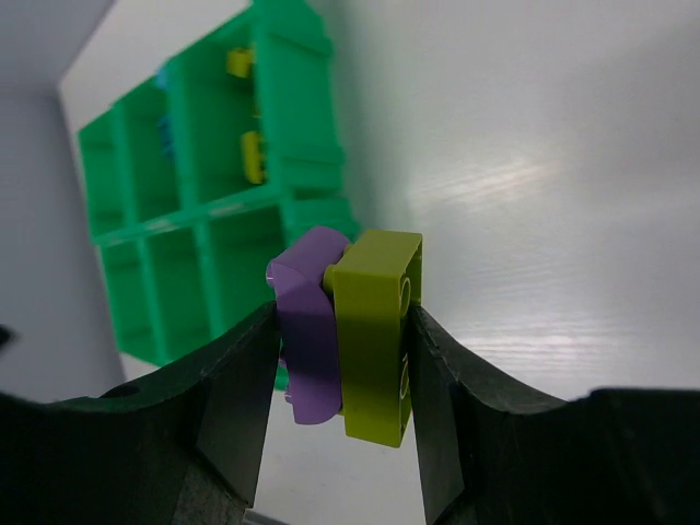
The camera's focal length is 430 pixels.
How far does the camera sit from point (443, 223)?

Approximately 31.6 cm.

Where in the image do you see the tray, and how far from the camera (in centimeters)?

(198, 164), 37.2 cm

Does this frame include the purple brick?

Yes.

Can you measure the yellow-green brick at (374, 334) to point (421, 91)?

Approximately 23.9 cm.

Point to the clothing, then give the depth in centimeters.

Not in this picture.

